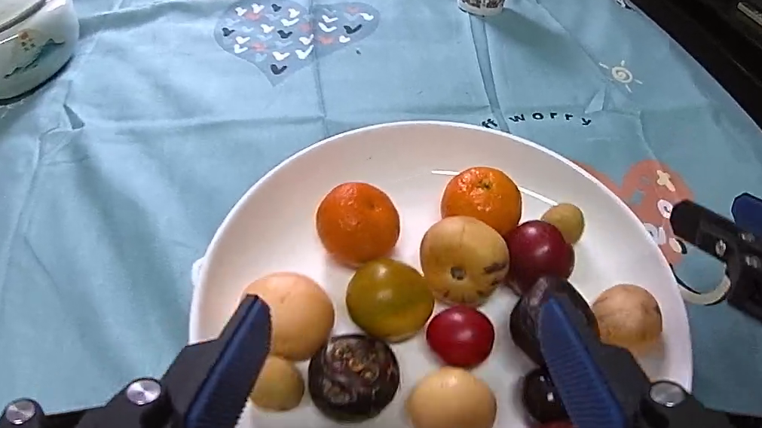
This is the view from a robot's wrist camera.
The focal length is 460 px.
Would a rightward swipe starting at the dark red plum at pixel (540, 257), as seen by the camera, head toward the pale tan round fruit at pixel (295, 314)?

No

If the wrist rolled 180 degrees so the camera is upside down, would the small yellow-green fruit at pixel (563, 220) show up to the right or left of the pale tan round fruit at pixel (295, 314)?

Left

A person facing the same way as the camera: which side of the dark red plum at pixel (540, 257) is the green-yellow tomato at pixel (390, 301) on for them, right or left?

Left

